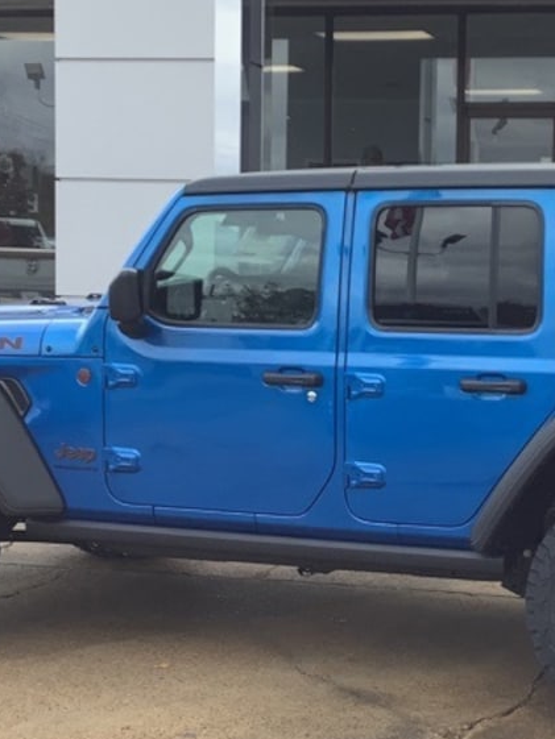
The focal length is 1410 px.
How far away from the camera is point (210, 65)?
11073 millimetres

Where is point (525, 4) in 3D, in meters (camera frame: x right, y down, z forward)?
(2.25, -3.32, 12.62)

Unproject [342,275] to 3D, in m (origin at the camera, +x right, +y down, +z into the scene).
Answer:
(0.24, -0.34, 5.12)

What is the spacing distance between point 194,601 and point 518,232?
2578 mm

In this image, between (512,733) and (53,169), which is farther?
(53,169)

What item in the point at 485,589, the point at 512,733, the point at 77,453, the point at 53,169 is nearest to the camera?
the point at 512,733

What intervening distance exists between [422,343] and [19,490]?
1.70 m

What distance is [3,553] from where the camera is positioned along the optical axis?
7.65m

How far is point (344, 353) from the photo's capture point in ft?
16.6

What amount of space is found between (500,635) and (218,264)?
6.54ft

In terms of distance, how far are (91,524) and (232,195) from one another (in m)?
1.40

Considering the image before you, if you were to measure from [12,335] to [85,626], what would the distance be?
134cm

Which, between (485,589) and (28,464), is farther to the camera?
(485,589)

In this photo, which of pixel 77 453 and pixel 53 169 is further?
pixel 53 169

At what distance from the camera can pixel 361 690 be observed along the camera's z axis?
5.20 m

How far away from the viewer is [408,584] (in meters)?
6.83

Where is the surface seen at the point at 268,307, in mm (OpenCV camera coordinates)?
(-31, -230, 5269)

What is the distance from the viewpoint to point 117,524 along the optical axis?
18.3 feet

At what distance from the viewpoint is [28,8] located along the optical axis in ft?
50.2

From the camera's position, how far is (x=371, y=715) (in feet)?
16.2

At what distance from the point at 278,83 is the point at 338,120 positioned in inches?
38.8

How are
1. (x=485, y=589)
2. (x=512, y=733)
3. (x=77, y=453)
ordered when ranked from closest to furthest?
1. (x=512, y=733)
2. (x=77, y=453)
3. (x=485, y=589)

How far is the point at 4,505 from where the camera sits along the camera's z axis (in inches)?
218
